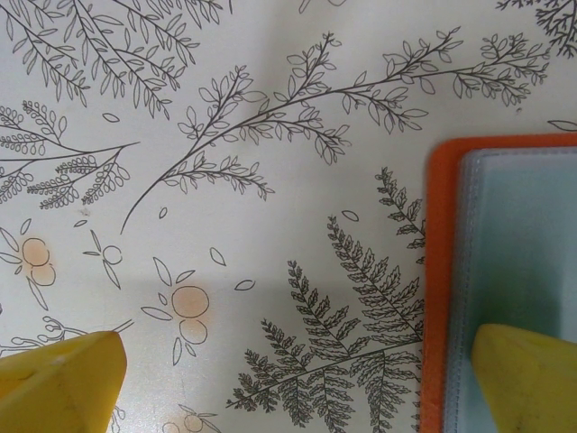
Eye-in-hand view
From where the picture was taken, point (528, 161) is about 8.8 cm away.
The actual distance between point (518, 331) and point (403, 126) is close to 5.9 cm.
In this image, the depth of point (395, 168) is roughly 9.8 cm.
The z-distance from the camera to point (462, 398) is 10.3 cm.
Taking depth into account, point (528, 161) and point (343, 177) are 4.7 cm apart.
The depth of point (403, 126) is 9.6 cm.
